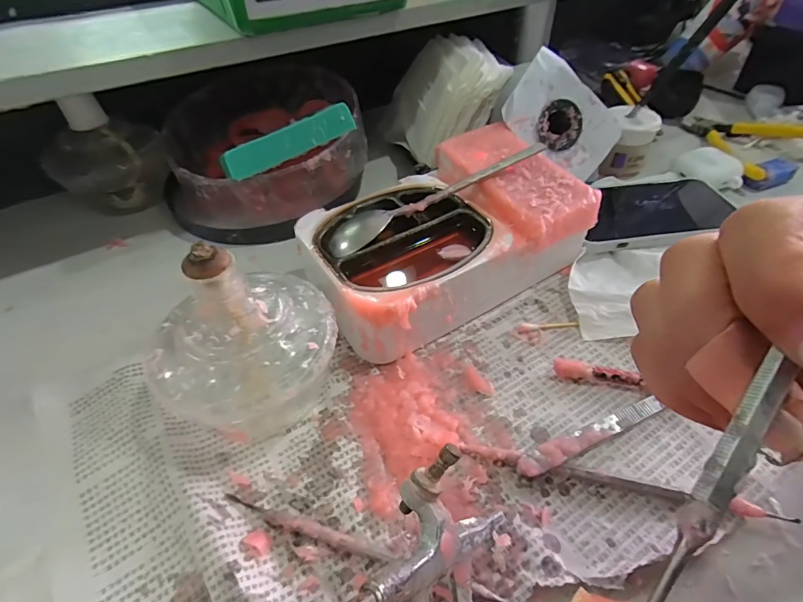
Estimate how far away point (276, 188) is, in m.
0.364
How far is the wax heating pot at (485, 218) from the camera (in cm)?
29.7
